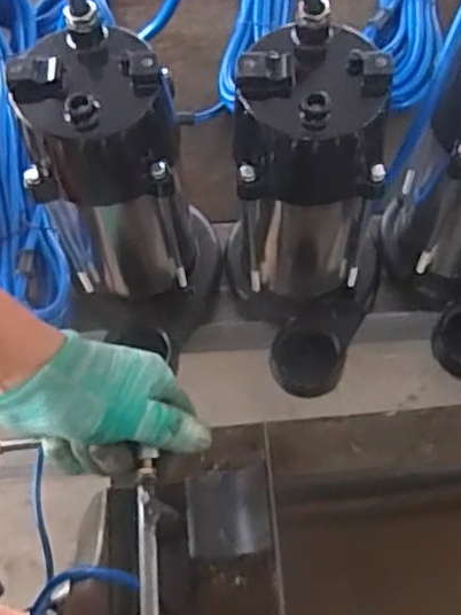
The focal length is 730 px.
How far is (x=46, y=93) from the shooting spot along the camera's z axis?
16.08 inches

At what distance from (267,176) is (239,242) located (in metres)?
0.166

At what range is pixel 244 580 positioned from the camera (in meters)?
0.507

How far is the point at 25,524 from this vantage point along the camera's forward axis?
1.308 metres

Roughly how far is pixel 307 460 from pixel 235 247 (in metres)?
0.177

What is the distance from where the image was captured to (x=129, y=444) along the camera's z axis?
0.464 metres

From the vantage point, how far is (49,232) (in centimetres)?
58.5

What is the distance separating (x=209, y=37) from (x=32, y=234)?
0.282 m

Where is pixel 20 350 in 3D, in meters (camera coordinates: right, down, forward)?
(-0.125, 0.025, 0.437)

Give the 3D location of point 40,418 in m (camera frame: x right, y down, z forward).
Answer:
(-0.114, 0.066, 0.442)

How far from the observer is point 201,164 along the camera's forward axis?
66.5cm

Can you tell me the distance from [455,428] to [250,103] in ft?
0.996

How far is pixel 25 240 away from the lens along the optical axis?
577mm

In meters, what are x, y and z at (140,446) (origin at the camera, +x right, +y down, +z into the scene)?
(-0.057, 0.088, 0.467)

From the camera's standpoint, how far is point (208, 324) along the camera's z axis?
0.596 m

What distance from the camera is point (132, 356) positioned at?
46.9cm
